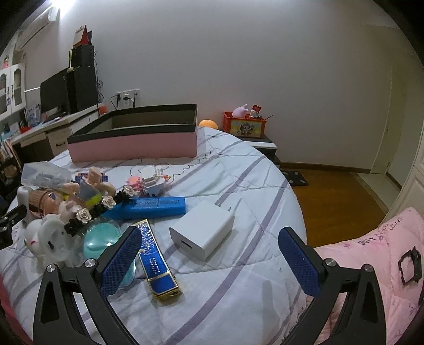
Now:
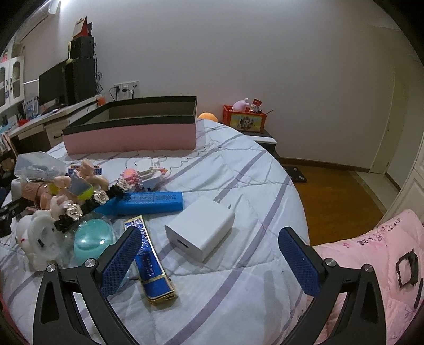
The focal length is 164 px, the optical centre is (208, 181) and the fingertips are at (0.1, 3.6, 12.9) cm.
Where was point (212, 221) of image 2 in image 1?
[212, 223]
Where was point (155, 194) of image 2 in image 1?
[159, 199]
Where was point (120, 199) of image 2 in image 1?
[127, 204]
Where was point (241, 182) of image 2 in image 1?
[240, 187]
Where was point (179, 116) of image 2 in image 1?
[179, 124]
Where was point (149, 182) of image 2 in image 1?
[153, 188]
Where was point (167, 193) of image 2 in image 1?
[171, 198]
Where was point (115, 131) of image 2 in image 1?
[118, 140]
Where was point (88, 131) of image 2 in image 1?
[92, 140]
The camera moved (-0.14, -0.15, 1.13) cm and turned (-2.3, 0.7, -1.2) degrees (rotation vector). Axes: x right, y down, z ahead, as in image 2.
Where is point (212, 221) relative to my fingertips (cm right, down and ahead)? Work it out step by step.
Match in image 1: (212, 223)
Lens distortion: small
Without the rotation = (212, 223) rotated by (2.3, -0.7, 1.2) degrees = (209, 216)
Disparity in y = 216 - 221 = -5 px, too small to triangulate
Depth ≈ 12.9 cm
Right of the camera = (x - centre x) × depth / focal length = (212 - 208) × 12.9 / 164 = 0.3 cm
Down from the camera = (y - centre y) × depth / focal length = (221 - 181) × 12.9 / 164 = 3.1 cm
Offset = (right, down, depth) - fingertips = (0.3, 3.1, 12.9) - (0.1, 3.6, 12.9) = (0.2, -0.5, 0.0) cm
Is that point where the fingertips would close? yes
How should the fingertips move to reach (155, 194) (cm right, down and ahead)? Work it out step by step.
Match in image 1: (159, 199)
Lens distortion: small
Without the rotation = (159, 199) rotated by (2.3, -0.7, 1.2) degrees = (157, 191)
Disparity in y = 191 - 194 = -3 px, too small to triangulate
Depth ≈ 16.2 cm
Right of the camera ≈ -5.5 cm
Down from the camera ≈ 1.2 cm
Offset = (right, down, depth) - fingertips = (-5.5, 1.2, 16.2) - (0.1, 3.6, 12.9) = (-5.6, -2.4, 3.3) cm
Is that point where the fingertips would close? no
